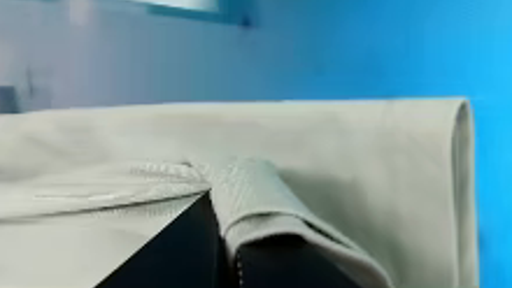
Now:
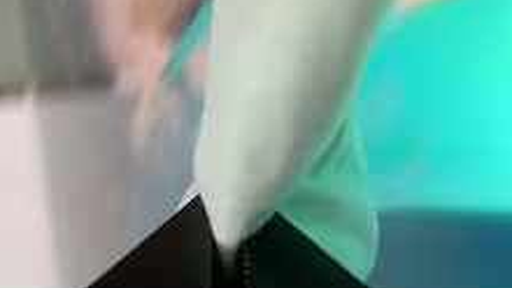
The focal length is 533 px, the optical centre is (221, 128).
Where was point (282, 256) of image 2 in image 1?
on the gripper
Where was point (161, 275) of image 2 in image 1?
on the gripper
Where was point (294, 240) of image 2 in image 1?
on the gripper
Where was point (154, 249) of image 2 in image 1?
on the gripper
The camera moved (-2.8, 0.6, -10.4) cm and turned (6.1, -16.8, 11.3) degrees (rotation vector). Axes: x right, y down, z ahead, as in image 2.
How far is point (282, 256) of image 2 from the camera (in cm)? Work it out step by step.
Same point in image 1: it moves with the camera, so can't triangulate
Depth ≈ 11.5 cm
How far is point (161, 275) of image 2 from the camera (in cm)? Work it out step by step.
Same point in image 1: it moves with the camera, so can't triangulate
Depth ≈ 10.7 cm
